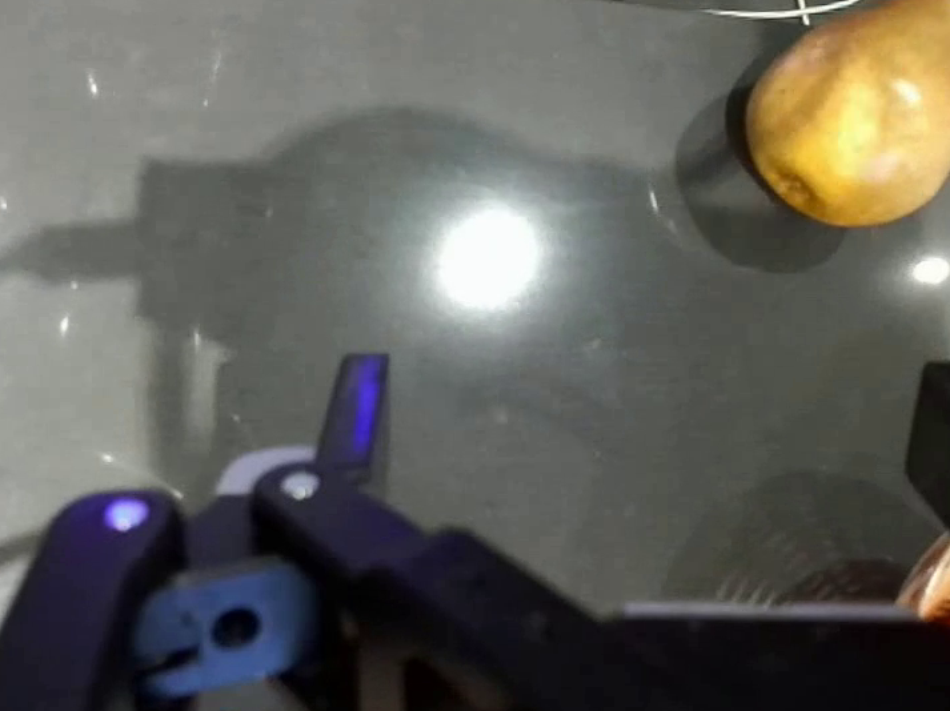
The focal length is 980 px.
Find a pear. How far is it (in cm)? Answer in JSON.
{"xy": [864, 96], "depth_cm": 30.4}
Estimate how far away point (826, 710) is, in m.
0.084
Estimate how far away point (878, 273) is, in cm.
35.7
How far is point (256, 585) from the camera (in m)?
0.109
